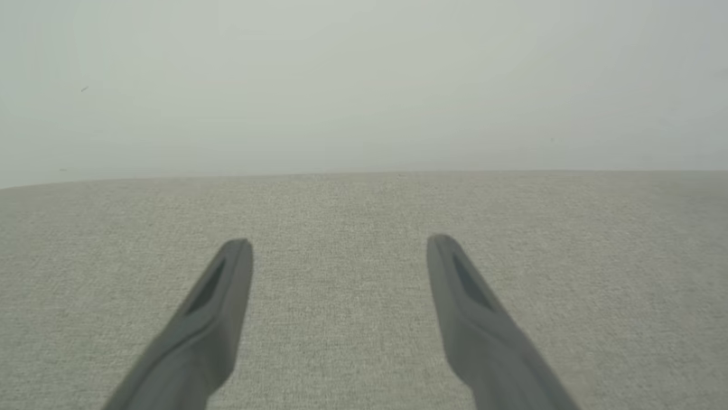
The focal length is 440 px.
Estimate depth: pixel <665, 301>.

281 millimeters

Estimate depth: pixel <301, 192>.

413 millimeters

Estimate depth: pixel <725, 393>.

224 millimeters

